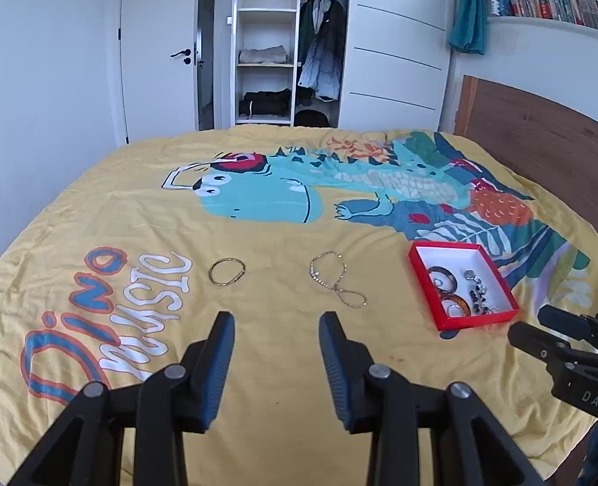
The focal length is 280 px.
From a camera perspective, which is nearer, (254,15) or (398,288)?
(398,288)

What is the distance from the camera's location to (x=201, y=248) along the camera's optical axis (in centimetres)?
54.2

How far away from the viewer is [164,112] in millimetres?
1751

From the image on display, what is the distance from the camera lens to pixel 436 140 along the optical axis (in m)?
1.123

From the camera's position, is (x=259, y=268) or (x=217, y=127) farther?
(x=217, y=127)

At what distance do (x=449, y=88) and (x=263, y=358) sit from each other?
1.972 meters

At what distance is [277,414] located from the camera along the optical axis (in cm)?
29.3

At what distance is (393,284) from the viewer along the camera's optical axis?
1.650 ft

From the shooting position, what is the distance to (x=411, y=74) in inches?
56.61

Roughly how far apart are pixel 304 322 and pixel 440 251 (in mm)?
361

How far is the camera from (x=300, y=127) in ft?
4.240

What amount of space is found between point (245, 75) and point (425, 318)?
6.456 feet

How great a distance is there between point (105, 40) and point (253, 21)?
1258 millimetres

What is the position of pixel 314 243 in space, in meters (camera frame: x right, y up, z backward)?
(0.031, -0.002, -0.580)

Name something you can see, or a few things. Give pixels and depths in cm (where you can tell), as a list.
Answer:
- wooden headboard (554, 140)
- bed cover (281, 394): 31.7 cm
- gold bangle (227, 273)
- red box (423, 274): 49.9 cm
- white door (158, 53): 147.8 cm
- open wardrobe (295, 44): 134.8 cm

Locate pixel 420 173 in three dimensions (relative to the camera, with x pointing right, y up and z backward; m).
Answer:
(0.475, 0.268, -0.989)

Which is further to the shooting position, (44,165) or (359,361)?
(44,165)

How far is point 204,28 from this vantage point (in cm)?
145.1
